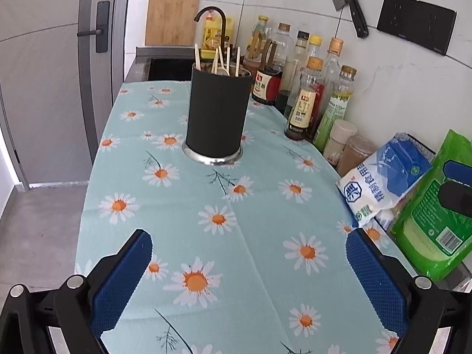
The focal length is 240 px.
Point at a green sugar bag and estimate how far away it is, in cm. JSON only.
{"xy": [436, 237], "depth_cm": 28.2}
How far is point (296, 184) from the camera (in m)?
0.436
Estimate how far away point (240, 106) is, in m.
0.400
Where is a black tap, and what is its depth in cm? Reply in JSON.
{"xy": [211, 8], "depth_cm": 89.7}
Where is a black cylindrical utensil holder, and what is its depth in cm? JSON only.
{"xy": [217, 111], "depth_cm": 38.7}
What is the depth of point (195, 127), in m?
0.412
